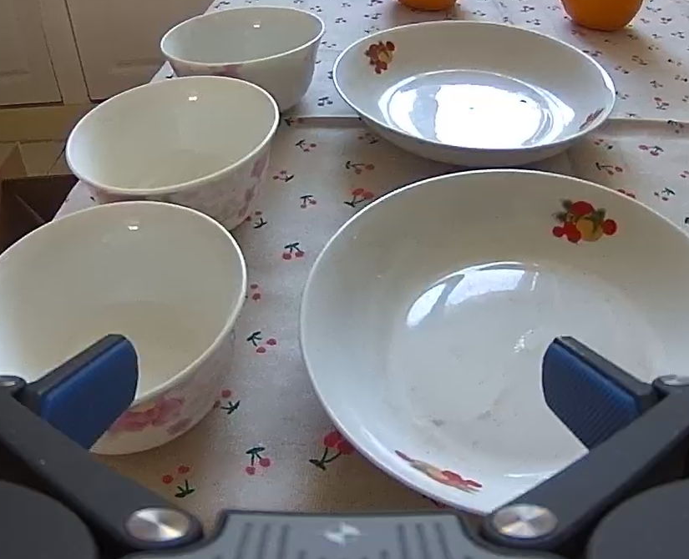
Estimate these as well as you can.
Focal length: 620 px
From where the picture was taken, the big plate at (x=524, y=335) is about 25.7 cm away.
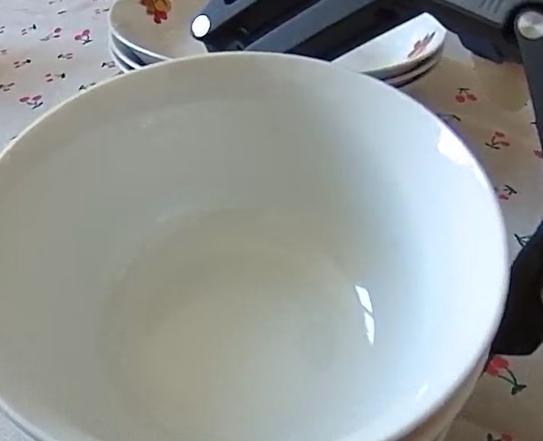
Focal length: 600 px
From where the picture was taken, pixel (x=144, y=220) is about 14.9 cm away.
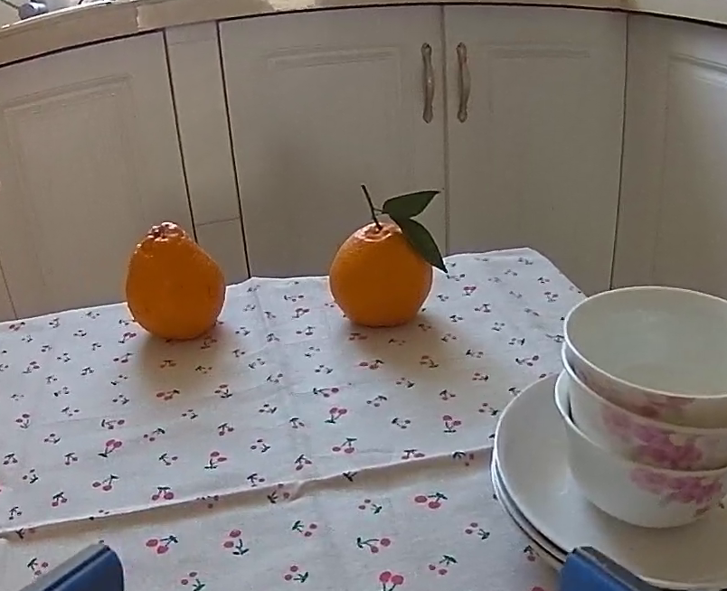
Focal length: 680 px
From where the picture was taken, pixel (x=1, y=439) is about 42.2 cm away.
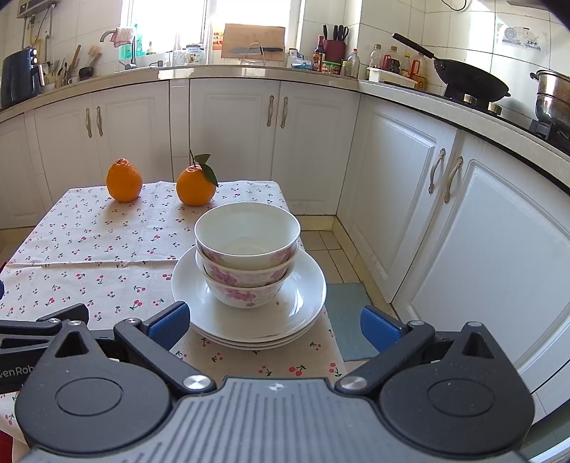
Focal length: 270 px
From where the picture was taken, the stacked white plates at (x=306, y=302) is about 30.6 cm away.
